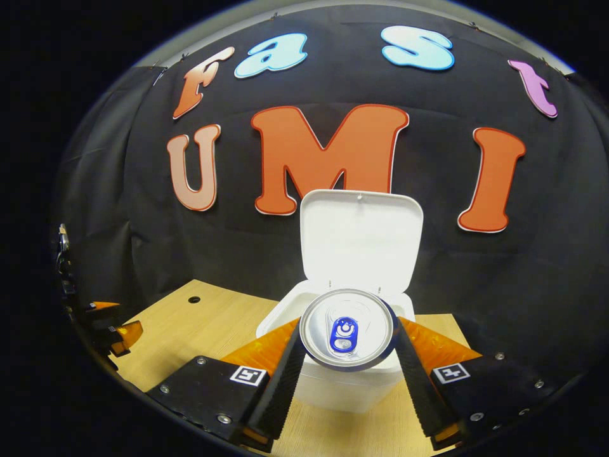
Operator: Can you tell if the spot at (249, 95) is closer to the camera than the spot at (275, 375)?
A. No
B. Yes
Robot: A.
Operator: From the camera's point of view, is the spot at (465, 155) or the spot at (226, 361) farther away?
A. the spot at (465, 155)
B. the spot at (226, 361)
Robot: A.
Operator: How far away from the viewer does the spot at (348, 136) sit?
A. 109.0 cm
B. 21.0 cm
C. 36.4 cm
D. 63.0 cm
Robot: C.
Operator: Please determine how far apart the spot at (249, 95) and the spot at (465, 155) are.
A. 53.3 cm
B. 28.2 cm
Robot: A.
